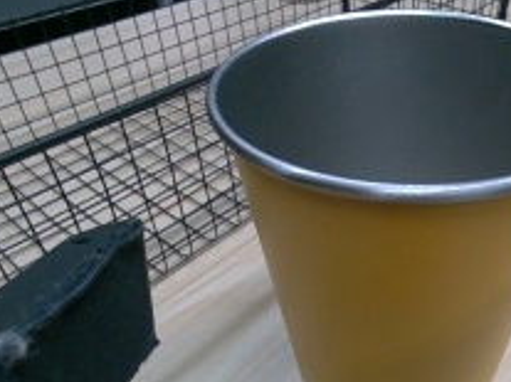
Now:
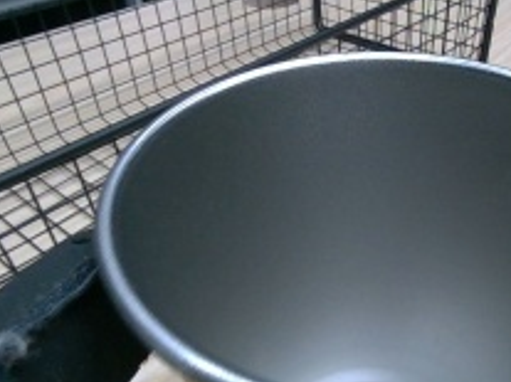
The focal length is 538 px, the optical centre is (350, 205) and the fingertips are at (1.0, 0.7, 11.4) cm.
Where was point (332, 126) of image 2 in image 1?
[360, 66]
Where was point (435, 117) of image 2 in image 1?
[442, 58]
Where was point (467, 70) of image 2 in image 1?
[470, 22]
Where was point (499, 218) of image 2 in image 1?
[493, 137]
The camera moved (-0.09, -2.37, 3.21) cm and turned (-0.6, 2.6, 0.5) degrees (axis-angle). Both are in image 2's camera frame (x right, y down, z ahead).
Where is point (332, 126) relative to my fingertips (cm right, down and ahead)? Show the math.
Same point in image 1: (360, 66)
Lens distortion: small
Corrected for the turn = (360, 66) rotated by (0.6, -2.6, -0.5) degrees = (334, 60)
Shift in y = 60 - 126 = -66 px
Pixels from centre = 60 - 205 = -145 px
Depth = (focal length * move down - pixels from centre * move ahead) / shift = (538 * (-2.37) - (-145) * 3.21) / (-66) = (-1275.06 - (-465.45)) / (-66) = -809.61 / (-66) = 12.3 cm
Right of the camera = (x - centre x) * depth / focal length = (332 - 350) * 12.3 / 538 = -0.4 cm
Down from the camera = (y - centre y) * depth / focal length = (126 - 205) * 12.3 / 538 = -1.8 cm
From the fingertips = (right, down, depth) - fingertips = (-0.4, -1.8, 12.3) - (1.0, 0.7, 11.4) = (-1.4, -2.5, 0.9) cm
Is that point where the fingertips would close? no
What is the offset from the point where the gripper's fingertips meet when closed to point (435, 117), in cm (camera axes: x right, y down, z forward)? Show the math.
Same point in image 1: (442, 58)
Lens distortion: small
Corrected for the turn = (442, 58) rotated by (0.6, -2.6, -0.5) degrees = (416, 52)
Shift in y = 52 - 117 = -65 px
Pixels from centre = 52 - 205 = -153 px
Depth = (focal length * move down - pixels from centre * move ahead) / shift = (538 * (-2.37) - (-153) * 3.21) / (-65) = (-1275.06 - (-491.13)) / (-65) = -783.93 / (-65) = 12.1 cm
Right of the camera = (x - centre x) * depth / focal length = (435 - 350) * 12.1 / 538 = 1.9 cm
Down from the camera = (y - centre y) * depth / focal length = (117 - 205) * 12.1 / 538 = -2.0 cm
From the fingertips = (right, down, depth) - fingertips = (1.9, -2.0, 12.1) - (1.0, 0.7, 11.4) = (0.9, -2.7, 0.7) cm
Is that point where the fingertips would close? no
